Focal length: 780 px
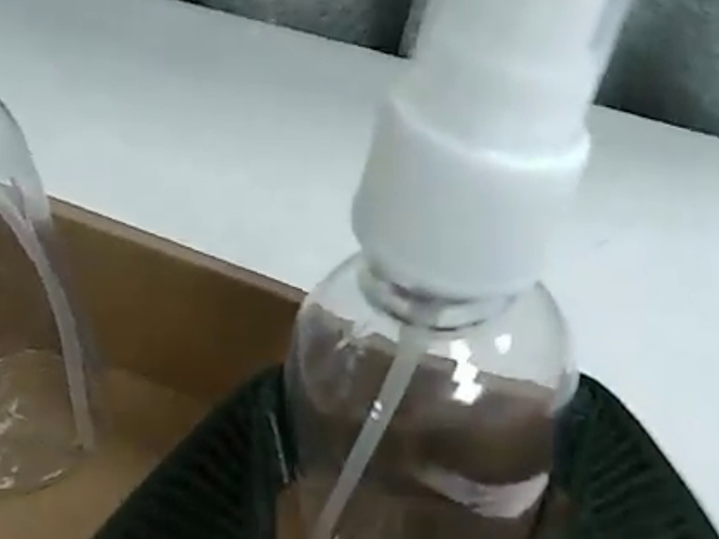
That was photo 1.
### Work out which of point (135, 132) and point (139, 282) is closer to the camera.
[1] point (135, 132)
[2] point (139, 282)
[2] point (139, 282)

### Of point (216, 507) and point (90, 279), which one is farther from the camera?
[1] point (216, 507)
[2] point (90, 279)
[2] point (90, 279)

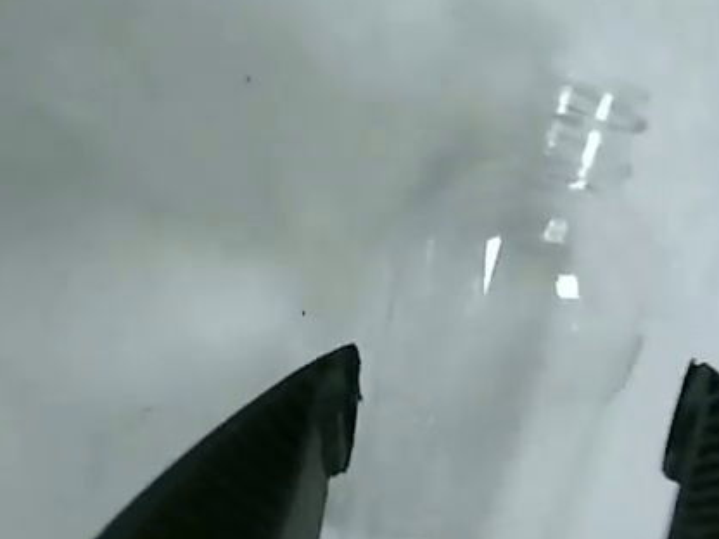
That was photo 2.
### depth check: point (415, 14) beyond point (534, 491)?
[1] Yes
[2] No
[2] No

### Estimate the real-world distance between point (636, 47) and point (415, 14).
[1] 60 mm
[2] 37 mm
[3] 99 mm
[2] 37 mm

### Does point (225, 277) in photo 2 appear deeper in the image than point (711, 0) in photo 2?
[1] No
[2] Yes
[2] Yes

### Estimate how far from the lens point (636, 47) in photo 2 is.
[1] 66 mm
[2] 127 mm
[2] 127 mm

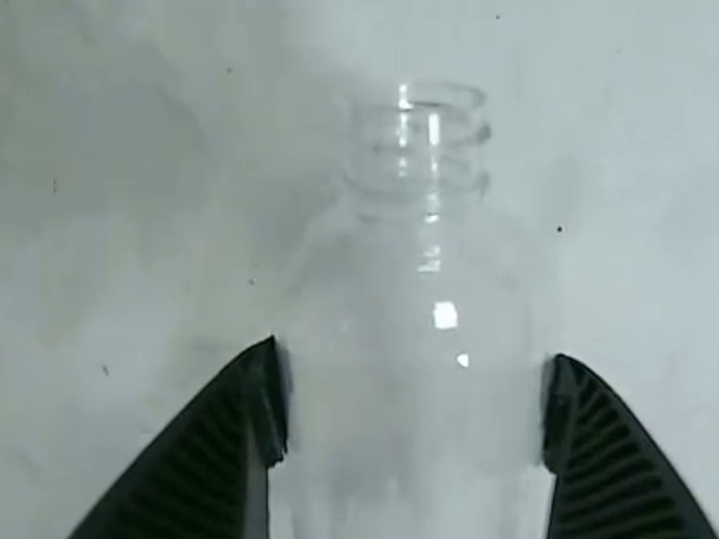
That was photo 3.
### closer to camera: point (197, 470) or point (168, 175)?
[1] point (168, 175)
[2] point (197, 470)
[2] point (197, 470)

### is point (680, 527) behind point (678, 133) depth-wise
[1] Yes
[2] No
[2] No

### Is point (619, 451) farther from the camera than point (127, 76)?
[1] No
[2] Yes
[1] No

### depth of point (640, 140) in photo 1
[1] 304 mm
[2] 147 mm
[1] 304 mm

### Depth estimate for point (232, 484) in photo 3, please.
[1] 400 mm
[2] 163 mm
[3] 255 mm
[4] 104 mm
[4] 104 mm

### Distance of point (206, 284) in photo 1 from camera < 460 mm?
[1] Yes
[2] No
[1] Yes

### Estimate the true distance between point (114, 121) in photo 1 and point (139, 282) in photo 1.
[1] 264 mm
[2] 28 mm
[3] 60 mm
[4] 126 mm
[4] 126 mm

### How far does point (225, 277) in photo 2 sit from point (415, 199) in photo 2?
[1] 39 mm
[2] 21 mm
[1] 39 mm

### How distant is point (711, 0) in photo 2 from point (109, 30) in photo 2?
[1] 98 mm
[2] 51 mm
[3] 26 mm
[1] 98 mm

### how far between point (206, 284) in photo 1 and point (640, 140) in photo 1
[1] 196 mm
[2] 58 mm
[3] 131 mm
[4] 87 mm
[1] 196 mm

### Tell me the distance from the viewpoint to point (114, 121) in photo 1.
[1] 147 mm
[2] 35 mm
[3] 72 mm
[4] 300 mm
[4] 300 mm

